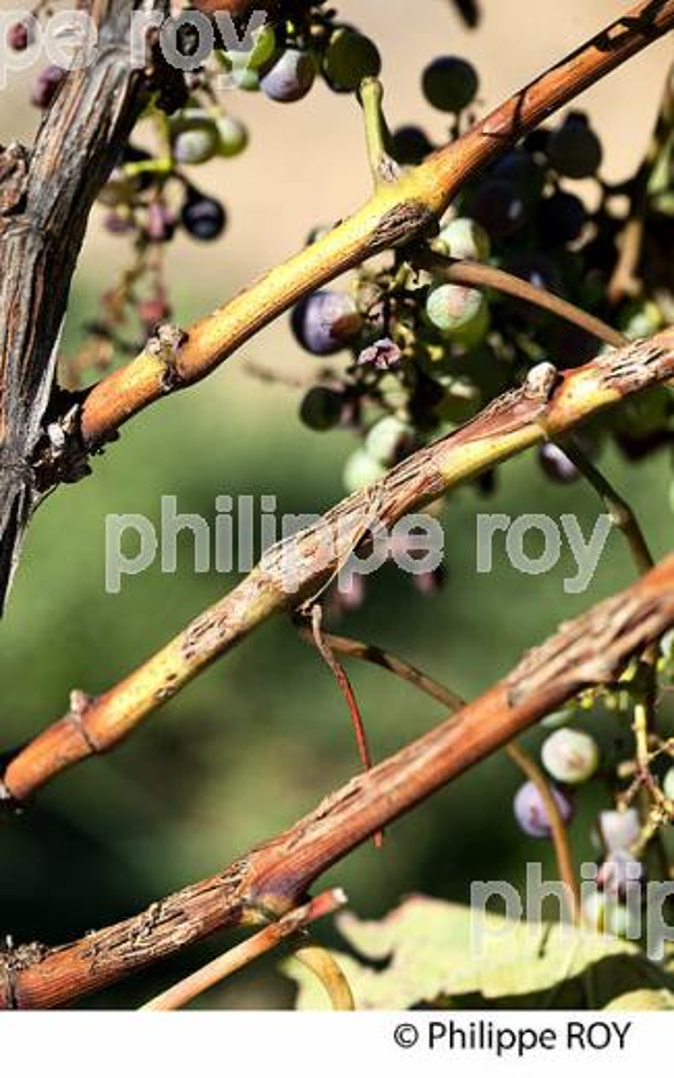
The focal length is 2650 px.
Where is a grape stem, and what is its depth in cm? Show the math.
Location: (457, 705)
Opposite edges: (305, 629), (579, 917)
Size in the image = sqrt((579 - 305)^2 + (917 - 629)^2) = 398 px
Actual size ≈ 7.3 cm
Depth = focal length * actual size / size in the image = 2650 * 7.3 / 398 = 48.6 cm
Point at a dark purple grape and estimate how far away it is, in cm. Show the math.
Location: (326, 322)
Opposite edges: (295, 334), (355, 307)
Size in the image = sqrt((355 - 295)^2 + (334 - 307)^2) = 66 px
Actual size ≈ 1.4 cm
Depth = focal length * actual size / size in the image = 2650 * 1.4 / 66 = 56.2 cm
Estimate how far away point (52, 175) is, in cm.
45.2
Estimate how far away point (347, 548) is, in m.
0.46
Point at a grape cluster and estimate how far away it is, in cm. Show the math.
Location: (484, 326)
Opposite edges: (351, 488), (596, 135)
Size in the image = sqrt((596 - 351)^2 + (488 - 135)^2) = 430 px
Actual size ≈ 9.3 cm
Depth = focal length * actual size / size in the image = 2650 * 9.3 / 430 = 57.3 cm
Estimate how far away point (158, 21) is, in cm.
44.9
